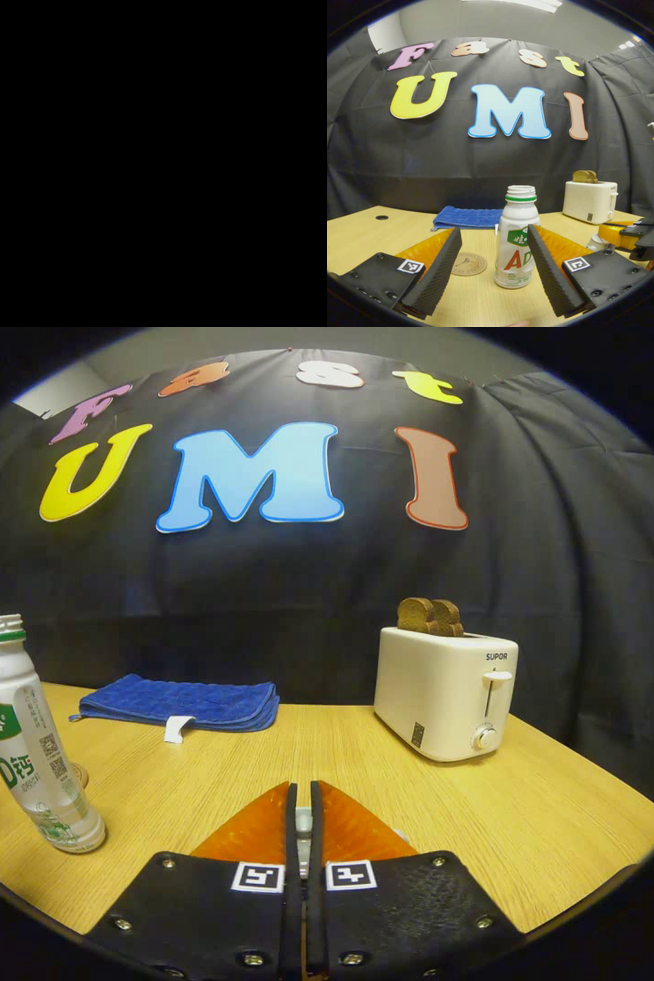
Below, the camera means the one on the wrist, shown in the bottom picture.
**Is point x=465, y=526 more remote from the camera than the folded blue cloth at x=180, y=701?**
Yes.

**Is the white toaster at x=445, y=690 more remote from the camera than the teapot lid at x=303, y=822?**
Yes.

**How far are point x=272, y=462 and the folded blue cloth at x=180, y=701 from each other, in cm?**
About 54 cm apart.

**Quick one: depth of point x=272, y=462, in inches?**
Around 17 in.

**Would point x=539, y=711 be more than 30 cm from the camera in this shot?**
Yes.

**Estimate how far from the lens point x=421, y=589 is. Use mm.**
Roughly 532 mm.

